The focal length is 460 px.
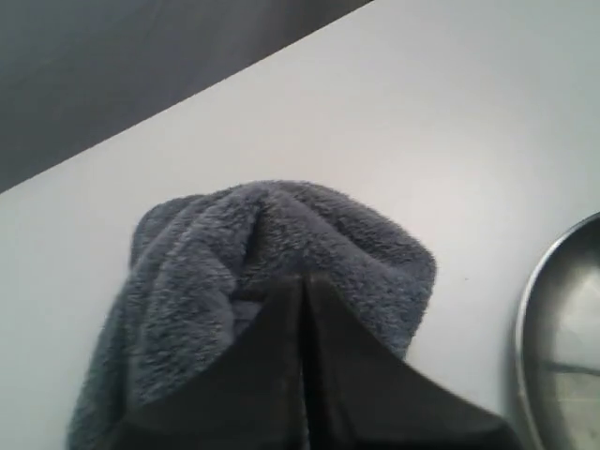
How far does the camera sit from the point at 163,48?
879 millimetres

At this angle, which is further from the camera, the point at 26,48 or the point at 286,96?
the point at 26,48

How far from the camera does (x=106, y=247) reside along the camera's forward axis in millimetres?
355

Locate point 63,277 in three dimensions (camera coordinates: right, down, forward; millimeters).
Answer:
(-173, 53, 342)

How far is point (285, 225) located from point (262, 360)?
0.410 feet

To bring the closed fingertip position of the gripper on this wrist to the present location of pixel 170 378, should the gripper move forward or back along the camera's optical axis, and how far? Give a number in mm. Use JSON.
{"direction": "forward", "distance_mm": 47}

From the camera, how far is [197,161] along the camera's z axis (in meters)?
0.402

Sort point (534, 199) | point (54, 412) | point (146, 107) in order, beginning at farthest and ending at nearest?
1. point (146, 107)
2. point (534, 199)
3. point (54, 412)

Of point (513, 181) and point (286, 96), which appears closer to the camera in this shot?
point (513, 181)

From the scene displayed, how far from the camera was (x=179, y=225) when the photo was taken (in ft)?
0.692

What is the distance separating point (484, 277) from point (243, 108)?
0.857 feet

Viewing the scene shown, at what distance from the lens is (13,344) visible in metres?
0.312

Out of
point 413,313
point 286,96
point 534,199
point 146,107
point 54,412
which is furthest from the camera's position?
point 146,107

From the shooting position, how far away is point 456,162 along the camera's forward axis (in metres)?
0.371

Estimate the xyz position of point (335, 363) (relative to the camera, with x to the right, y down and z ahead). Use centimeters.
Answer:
(0.6, 2.5, 7.4)

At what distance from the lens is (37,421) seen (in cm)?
27.9

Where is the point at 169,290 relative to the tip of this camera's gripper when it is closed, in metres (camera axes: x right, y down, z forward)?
(-0.051, 0.001, 0.057)

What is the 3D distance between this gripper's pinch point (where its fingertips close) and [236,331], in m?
0.078

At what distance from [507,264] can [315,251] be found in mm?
180

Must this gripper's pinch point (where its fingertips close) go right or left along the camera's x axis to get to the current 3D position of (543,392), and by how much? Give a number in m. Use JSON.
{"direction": "right", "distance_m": 0.132}

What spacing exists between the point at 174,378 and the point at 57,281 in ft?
0.713

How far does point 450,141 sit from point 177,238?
0.266 m

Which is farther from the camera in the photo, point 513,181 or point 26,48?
point 26,48

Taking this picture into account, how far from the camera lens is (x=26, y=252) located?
0.359 metres

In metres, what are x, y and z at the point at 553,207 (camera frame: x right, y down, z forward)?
(0.184, 0.002, 0.336)

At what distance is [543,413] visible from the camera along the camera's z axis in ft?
0.807

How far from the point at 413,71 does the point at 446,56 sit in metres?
0.039
